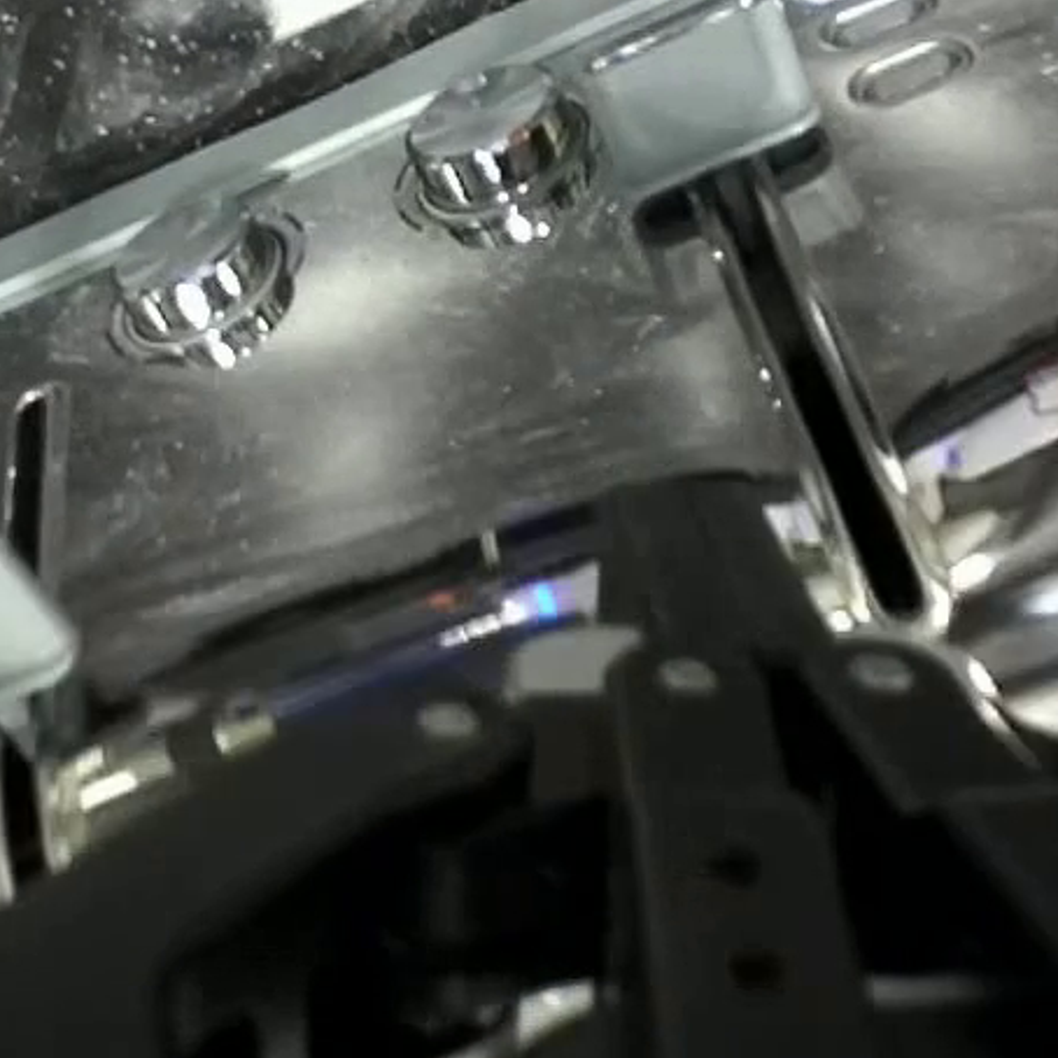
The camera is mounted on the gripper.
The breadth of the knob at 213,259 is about 1.2 inches.
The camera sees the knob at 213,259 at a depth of 10.9 inches.
